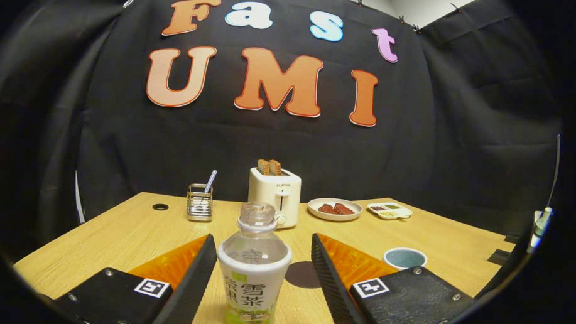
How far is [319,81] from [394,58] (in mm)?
540

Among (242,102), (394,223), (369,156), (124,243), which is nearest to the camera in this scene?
(124,243)

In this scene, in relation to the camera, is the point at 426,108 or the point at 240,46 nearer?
the point at 240,46

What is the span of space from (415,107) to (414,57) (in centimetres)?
39.3

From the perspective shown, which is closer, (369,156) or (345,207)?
(345,207)

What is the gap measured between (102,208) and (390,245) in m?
1.10

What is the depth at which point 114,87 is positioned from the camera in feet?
1.87

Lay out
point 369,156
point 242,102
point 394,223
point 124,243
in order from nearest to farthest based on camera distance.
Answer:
point 124,243, point 394,223, point 242,102, point 369,156

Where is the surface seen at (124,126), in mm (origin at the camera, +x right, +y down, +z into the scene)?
(-643, -155, 617)

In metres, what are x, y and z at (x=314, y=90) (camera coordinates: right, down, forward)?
(0.109, -0.319, 0.761)

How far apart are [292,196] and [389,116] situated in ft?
2.27

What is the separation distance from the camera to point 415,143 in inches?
37.14

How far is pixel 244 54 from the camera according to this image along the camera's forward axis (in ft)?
2.22

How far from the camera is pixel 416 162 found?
0.96 metres

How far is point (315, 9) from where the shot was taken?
727mm

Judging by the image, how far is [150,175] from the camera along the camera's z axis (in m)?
0.68

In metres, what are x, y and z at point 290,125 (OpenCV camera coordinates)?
(0.011, -0.158, 0.761)

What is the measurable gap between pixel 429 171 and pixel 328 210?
30.60 inches

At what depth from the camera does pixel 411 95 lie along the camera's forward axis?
908 mm

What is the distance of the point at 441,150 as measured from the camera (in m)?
1.02

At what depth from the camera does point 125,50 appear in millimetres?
552

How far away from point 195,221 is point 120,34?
101.5 cm
